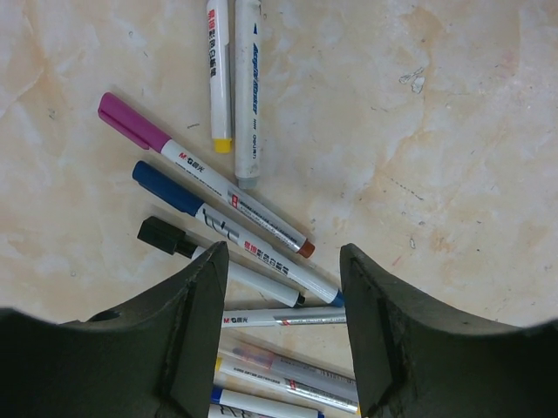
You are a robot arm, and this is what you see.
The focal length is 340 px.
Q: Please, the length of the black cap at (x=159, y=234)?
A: Around 1.3 in, longest side.
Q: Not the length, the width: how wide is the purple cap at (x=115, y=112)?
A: 0.5 in, roughly.
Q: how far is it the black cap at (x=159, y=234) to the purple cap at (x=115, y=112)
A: I'd say 2.7 in.
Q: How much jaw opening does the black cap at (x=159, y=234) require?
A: Around 0.6 in across.
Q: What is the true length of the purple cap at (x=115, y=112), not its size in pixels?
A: I make the purple cap at (x=115, y=112) about 1.6 in.
